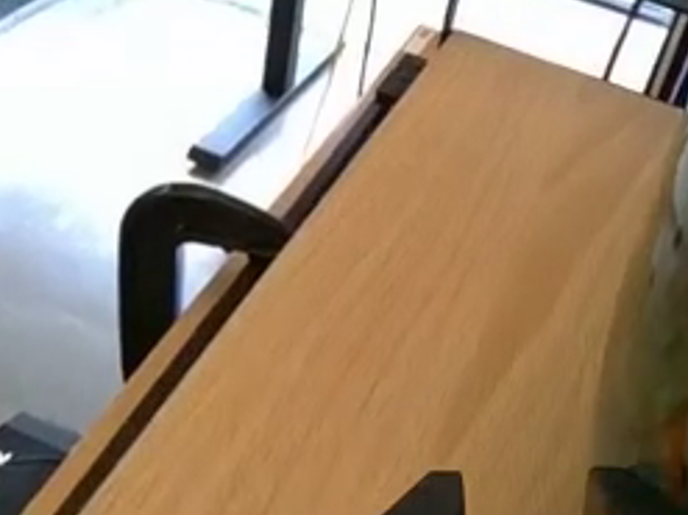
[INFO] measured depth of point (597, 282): 0.22 m
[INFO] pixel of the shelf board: (466, 260)
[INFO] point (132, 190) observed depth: 1.82 m
